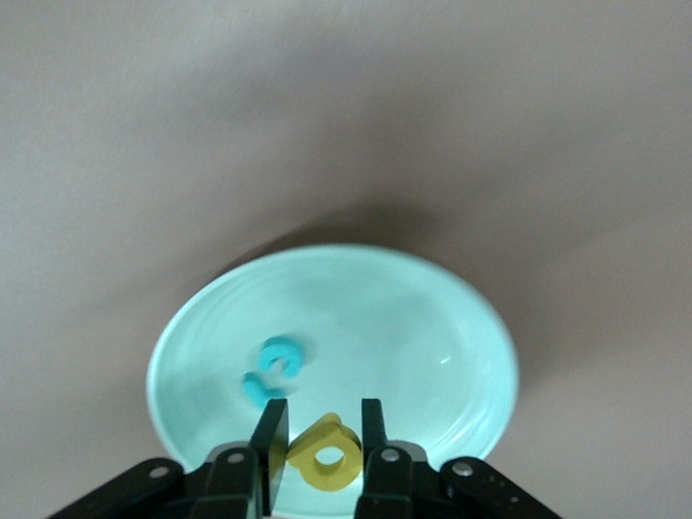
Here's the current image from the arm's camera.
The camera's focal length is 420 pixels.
### Depth ordering question: point [314, 147] in front of point [368, 319] relative to the camera? Reply YES or NO.
YES

### Depth ordering question: point [642, 52] in front of point [612, 366] relative to the camera? Reply YES or NO.
YES

### Could you estimate how far point [383, 389] is from the camera? Reply in plain English.
The estimated depth of point [383, 389] from the camera is 25.1cm.

### What's the length of the vector from point [383, 389] to point [642, 52]? Reply in plain English.
Point [383, 389] and point [642, 52] are 21.1cm apart.

### How far off is point [182, 386] from whoever took this picture? Reply in plain English.
By my estimate, point [182, 386] is 23.4cm from the camera.

### Could you check if point [599, 348] is closer to the camera than 12cm? Reply YES or NO.
NO

